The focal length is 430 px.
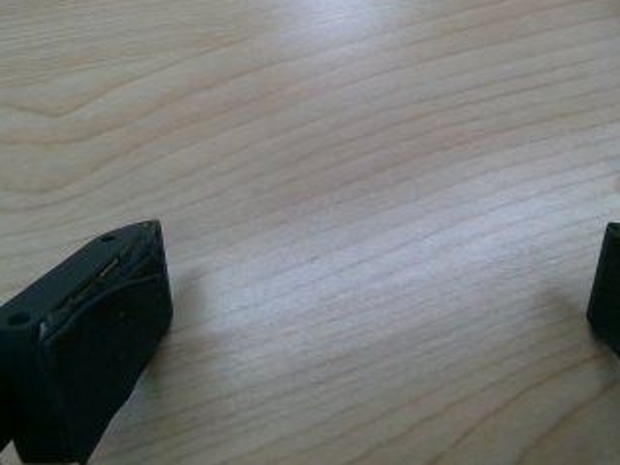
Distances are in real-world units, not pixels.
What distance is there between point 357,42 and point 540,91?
0.055m

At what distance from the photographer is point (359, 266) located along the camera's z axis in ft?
0.328

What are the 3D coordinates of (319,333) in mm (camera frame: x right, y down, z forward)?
(2, 22, 94)

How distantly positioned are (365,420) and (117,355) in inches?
1.93

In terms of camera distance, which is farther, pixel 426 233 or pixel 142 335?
pixel 426 233

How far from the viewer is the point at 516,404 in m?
0.086

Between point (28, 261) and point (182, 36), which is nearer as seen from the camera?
point (28, 261)

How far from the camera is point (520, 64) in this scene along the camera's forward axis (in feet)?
0.400

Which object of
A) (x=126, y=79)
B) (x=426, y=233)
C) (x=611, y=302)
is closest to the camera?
(x=611, y=302)

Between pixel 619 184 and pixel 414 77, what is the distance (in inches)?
2.41

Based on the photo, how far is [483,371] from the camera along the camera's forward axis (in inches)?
3.49

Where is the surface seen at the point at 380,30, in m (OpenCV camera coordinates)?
(0.022, -0.062, 0.130)

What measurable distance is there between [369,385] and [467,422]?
0.021 m

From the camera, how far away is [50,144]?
119 millimetres

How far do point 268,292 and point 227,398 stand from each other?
0.024m

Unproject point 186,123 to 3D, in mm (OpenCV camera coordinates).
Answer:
(-34, -30, 120)

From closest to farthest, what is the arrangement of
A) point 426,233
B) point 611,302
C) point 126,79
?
1. point 611,302
2. point 426,233
3. point 126,79

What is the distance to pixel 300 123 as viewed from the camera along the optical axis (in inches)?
4.62

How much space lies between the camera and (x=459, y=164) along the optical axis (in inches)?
4.30

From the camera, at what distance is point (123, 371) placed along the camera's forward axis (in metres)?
0.071

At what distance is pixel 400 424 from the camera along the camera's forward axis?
8.6 centimetres

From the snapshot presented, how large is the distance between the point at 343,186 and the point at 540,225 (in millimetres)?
49
